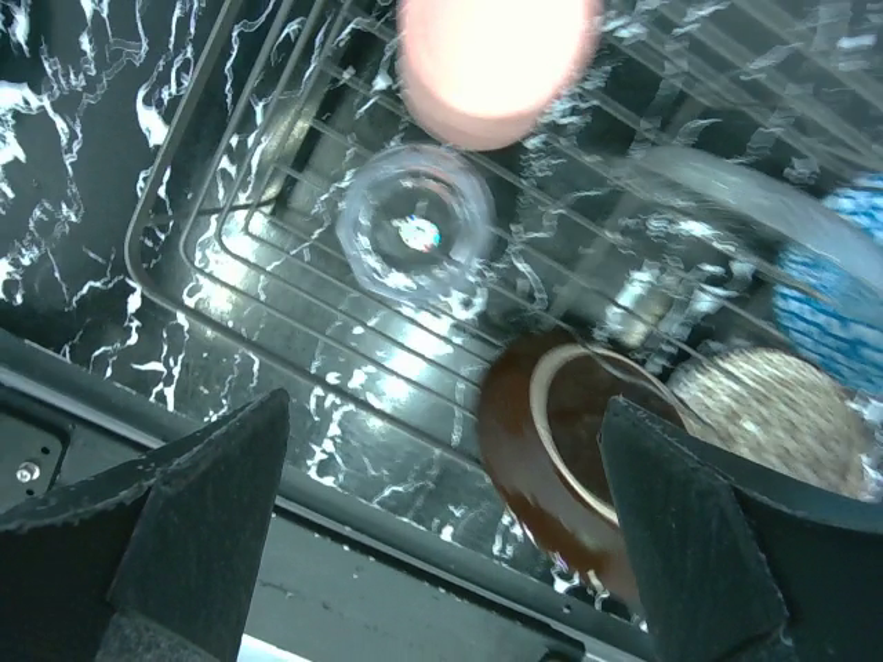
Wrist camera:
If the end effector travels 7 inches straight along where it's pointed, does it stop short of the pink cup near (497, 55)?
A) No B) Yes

A

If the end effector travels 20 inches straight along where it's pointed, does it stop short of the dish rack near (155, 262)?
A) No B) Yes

A

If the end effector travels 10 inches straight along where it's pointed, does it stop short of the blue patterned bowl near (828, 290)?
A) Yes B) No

B

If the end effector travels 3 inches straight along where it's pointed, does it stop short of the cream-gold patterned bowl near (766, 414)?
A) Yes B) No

A

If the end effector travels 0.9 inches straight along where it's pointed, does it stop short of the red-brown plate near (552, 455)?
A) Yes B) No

A

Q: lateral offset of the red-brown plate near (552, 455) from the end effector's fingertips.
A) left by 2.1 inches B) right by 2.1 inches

B

